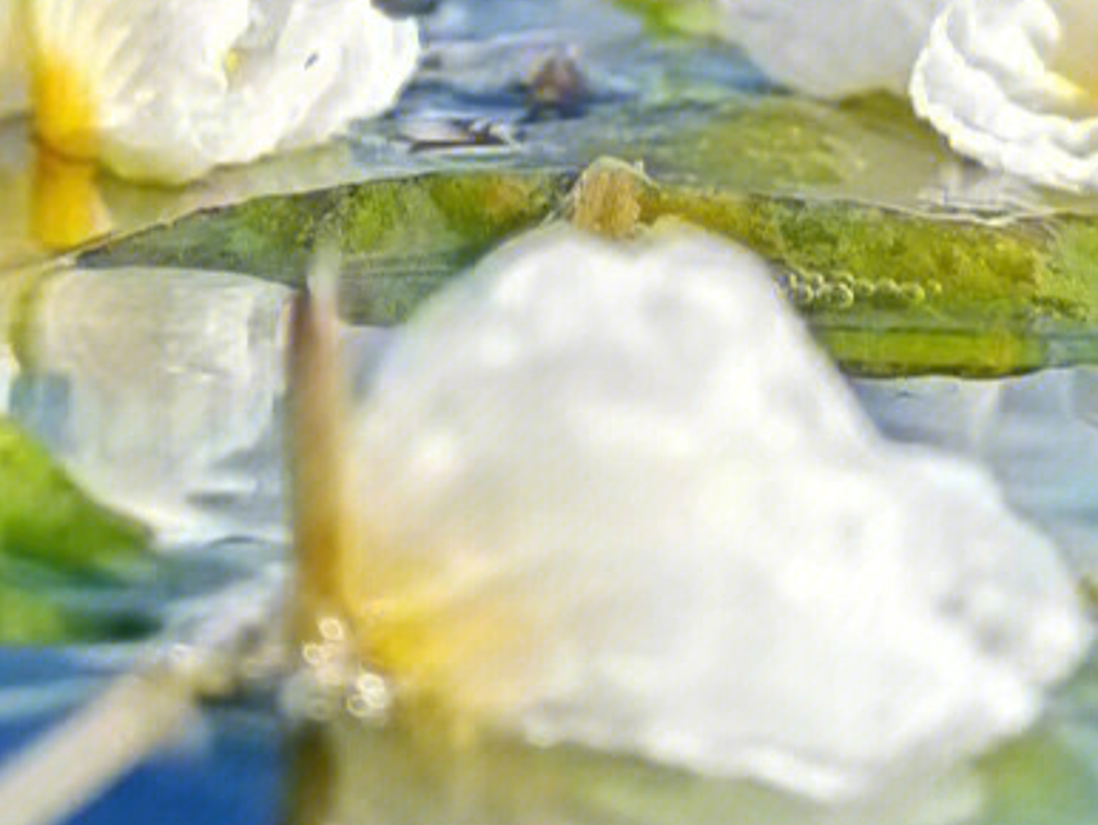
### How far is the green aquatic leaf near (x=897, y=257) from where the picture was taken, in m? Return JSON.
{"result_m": 0.305}

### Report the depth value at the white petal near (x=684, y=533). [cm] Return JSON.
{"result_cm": 23.0}

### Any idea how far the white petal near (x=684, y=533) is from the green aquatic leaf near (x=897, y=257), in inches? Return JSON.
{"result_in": 3.0}

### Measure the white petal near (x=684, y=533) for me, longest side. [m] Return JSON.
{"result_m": 0.028}

